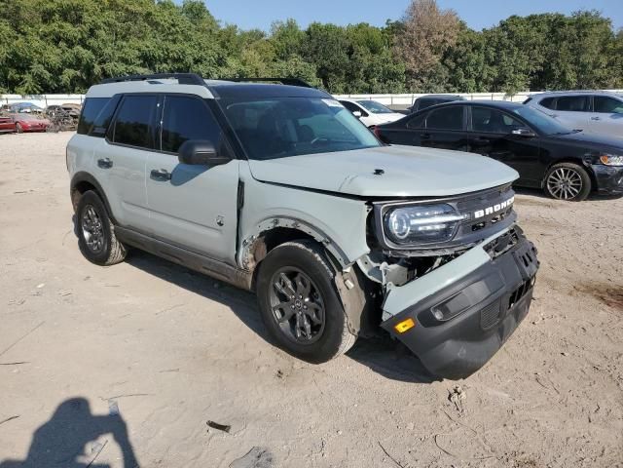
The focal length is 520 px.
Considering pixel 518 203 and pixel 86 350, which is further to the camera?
pixel 518 203

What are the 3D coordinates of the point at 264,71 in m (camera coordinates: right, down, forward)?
(-5.28, -18.13, 58.53)

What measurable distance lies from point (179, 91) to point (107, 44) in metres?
48.0

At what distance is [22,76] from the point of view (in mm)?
45312

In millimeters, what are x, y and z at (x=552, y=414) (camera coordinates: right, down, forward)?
(1407, 1055, 3057)

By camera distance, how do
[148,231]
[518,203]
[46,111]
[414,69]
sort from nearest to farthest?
[148,231], [518,203], [46,111], [414,69]

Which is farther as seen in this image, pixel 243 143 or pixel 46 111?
pixel 46 111

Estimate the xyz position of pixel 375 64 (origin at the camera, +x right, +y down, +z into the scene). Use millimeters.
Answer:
(7536, -19962, 61844)

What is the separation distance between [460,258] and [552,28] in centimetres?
7058

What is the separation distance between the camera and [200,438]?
2.92 m

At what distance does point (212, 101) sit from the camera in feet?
13.4

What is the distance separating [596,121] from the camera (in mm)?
12438

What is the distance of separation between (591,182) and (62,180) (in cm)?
1015

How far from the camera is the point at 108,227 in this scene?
5367 millimetres

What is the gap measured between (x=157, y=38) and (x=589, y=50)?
154ft

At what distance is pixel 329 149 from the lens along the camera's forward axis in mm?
4090

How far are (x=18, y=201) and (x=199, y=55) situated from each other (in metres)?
45.2

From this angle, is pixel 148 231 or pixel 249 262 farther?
pixel 148 231

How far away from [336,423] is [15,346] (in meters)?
2.57

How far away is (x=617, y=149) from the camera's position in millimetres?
7910

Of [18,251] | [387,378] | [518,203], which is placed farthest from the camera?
[518,203]

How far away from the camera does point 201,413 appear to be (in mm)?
3137

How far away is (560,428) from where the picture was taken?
2939 millimetres
